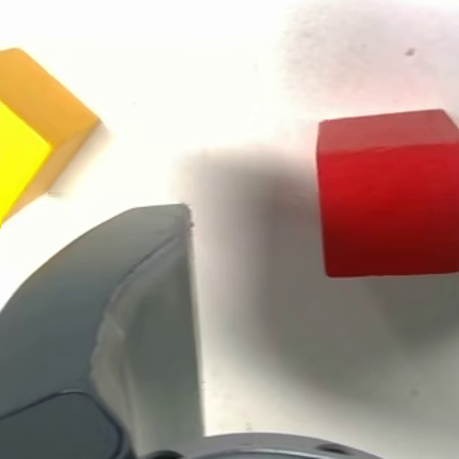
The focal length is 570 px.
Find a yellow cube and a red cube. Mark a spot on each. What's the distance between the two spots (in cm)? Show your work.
Yellow cube: pixel (2, 131), depth ≈ 17.9 cm
Red cube: pixel (389, 168), depth ≈ 15.6 cm
Gap across the image ≈ 11.5 cm
Depth gap = 17.9 - 15.6 = 2.3 cm
Straight-line distance = √(gap across the image² + depth gap²) = √(11.5² + 2.3²) = 11.7 cm
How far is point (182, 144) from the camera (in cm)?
20.9
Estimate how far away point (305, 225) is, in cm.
21.2
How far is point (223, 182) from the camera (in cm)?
21.2
